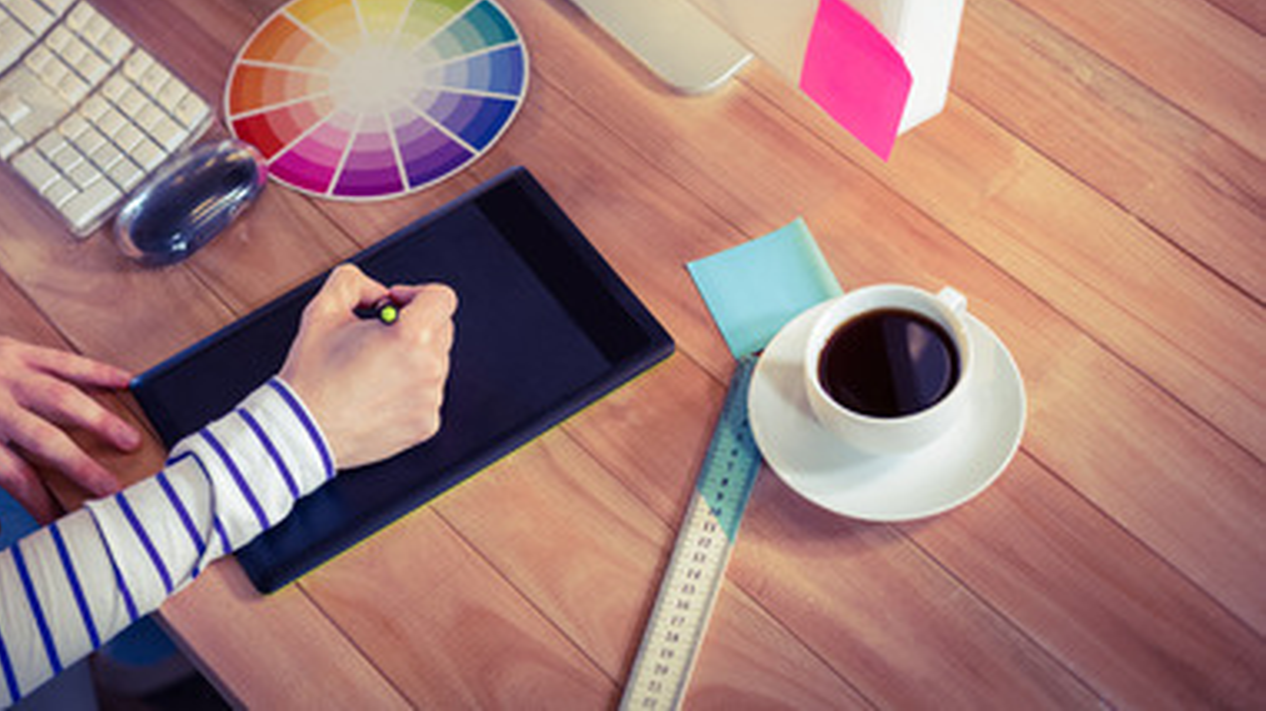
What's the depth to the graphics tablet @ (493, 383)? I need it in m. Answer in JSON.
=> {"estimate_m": 1.224}
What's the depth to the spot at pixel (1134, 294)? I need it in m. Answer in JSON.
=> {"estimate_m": 1.212}
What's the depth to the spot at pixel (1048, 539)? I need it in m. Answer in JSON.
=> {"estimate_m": 1.147}
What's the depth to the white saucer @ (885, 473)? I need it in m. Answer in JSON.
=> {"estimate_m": 1.159}
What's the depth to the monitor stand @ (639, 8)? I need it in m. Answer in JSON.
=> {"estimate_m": 1.357}
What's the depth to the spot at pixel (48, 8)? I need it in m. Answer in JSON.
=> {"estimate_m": 1.387}
